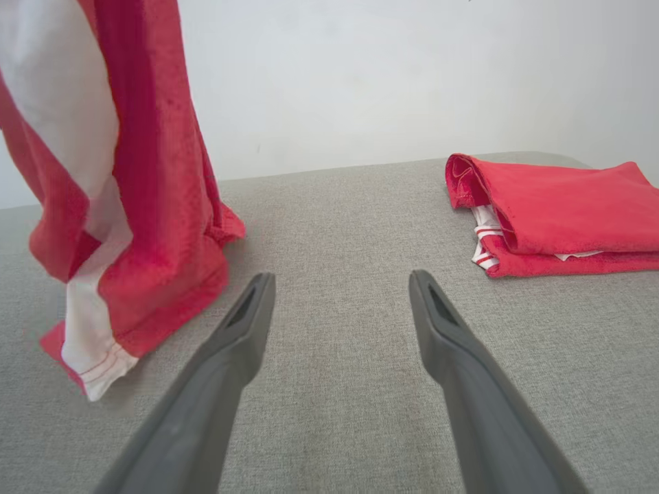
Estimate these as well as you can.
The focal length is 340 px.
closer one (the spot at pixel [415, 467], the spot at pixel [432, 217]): The spot at pixel [415, 467]
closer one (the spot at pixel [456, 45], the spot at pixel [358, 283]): The spot at pixel [358, 283]
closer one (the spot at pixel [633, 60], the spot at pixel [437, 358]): The spot at pixel [437, 358]
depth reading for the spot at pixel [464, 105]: 60 centimeters
